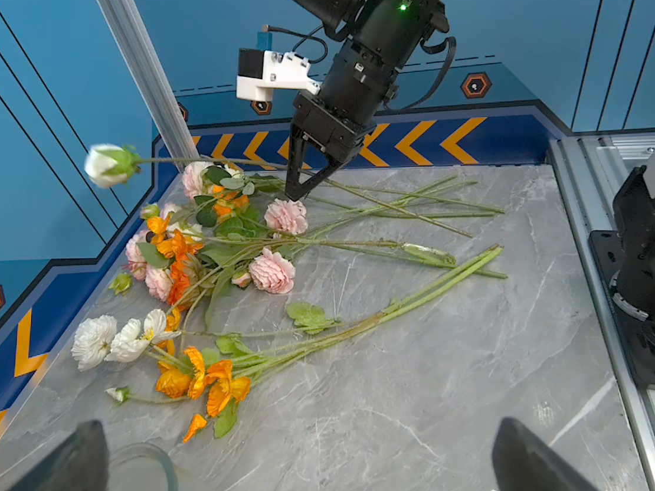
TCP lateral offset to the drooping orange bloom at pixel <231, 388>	left: 75mm
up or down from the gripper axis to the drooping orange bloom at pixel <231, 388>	down
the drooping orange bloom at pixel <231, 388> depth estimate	441mm
